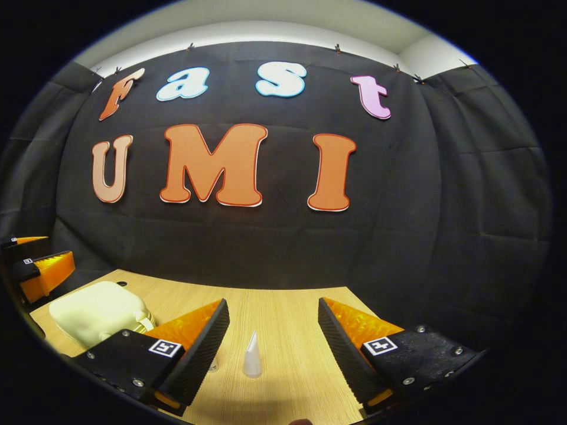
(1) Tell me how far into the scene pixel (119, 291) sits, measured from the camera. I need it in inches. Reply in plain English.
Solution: Pixel (119, 291) appears at a camera distance of 11.3 inches.
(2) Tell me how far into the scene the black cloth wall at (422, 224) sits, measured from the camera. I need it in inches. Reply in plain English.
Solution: The black cloth wall at (422, 224) appears at a camera distance of 23.6 inches.
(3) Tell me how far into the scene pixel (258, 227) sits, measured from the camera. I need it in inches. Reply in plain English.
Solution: Pixel (258, 227) appears at a camera distance of 25.3 inches.
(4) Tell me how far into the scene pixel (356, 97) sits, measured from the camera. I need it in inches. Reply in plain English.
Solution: Pixel (356, 97) appears at a camera distance of 22.8 inches.
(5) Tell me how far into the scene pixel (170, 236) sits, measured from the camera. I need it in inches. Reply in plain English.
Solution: Pixel (170, 236) appears at a camera distance of 23.9 inches.
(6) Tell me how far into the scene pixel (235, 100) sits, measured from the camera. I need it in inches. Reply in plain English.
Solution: Pixel (235, 100) appears at a camera distance of 21.1 inches.
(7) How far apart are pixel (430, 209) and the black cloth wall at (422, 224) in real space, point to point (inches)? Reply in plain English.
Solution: Measured in 3D, the distance from pixel (430, 209) to the black cloth wall at (422, 224) is 3.1 inches.
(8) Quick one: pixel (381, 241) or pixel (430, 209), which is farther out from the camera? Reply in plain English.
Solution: Between pixel (430, 209) and pixel (381, 241), the one lying at greater depth is pixel (381, 241).
